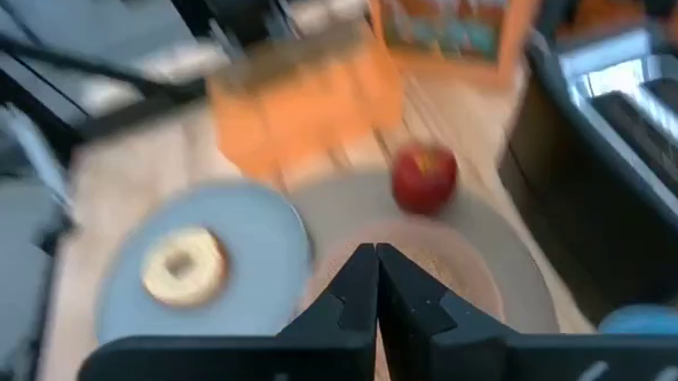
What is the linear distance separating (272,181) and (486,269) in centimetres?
29.4

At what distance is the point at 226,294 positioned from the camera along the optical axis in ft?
1.394

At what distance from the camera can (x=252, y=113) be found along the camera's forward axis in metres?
0.597

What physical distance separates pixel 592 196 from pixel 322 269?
0.265 m

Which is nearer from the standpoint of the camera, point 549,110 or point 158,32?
point 549,110

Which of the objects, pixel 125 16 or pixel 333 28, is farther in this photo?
pixel 125 16

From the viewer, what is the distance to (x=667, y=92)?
0.284m

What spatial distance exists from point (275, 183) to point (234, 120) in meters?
0.134

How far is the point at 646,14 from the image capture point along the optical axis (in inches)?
45.83

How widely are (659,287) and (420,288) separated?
0.894 feet

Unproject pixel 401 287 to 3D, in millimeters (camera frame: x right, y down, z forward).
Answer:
(13, 20, 76)

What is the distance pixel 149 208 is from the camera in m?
0.535

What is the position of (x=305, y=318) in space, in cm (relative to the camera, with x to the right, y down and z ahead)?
(-0.6, 2.2, 6.4)

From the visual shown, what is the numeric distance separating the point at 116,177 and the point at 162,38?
676 mm

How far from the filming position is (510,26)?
43.9 cm

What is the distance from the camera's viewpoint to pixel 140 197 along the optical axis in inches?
21.75

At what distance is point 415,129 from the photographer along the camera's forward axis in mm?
508

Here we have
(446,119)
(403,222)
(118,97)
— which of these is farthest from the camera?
(118,97)

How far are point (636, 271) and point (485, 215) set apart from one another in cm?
16.1

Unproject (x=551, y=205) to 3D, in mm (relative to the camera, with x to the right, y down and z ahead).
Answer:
(198, 14, 343)

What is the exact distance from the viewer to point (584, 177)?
28.8 cm

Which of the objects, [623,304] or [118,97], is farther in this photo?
[118,97]

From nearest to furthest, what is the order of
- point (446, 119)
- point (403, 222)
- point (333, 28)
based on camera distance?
point (403, 222), point (446, 119), point (333, 28)
